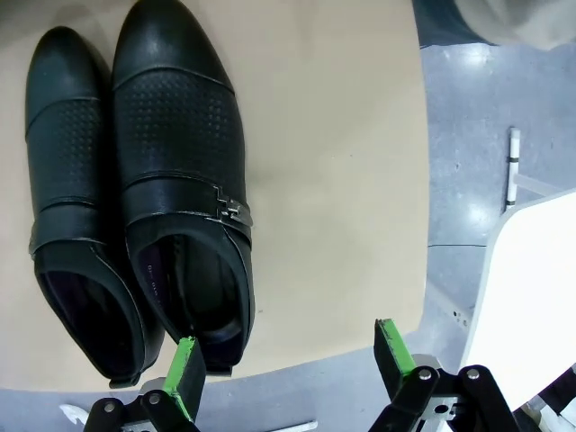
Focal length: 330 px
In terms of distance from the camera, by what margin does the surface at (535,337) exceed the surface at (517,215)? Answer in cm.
12.4
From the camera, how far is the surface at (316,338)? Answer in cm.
33.4
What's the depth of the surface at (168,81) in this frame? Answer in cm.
18.5
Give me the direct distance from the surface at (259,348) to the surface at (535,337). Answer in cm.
51.9
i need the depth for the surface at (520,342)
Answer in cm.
44.9
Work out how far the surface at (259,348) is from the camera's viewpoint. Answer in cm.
32.4
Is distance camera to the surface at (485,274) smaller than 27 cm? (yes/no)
No
